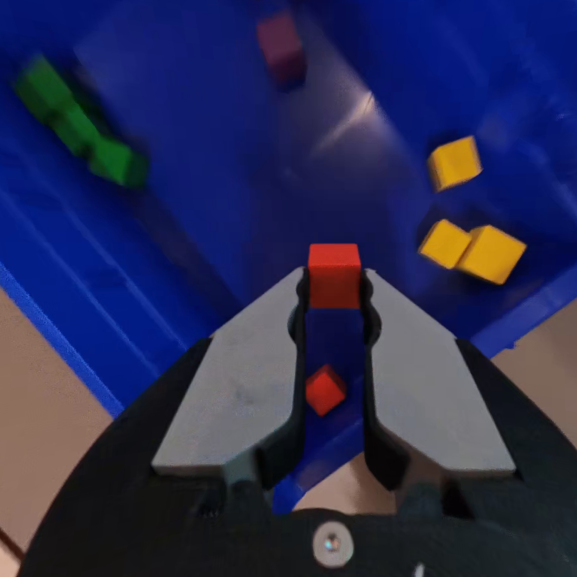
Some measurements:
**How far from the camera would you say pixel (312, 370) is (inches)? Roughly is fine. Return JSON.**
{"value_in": 9}

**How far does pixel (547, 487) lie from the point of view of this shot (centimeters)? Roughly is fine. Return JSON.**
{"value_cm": 5}

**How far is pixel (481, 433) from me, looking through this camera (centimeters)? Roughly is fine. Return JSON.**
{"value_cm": 6}

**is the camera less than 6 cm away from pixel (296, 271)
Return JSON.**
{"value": false}

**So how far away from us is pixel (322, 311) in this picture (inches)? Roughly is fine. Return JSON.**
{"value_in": 9}

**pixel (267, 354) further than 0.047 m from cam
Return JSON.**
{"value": true}

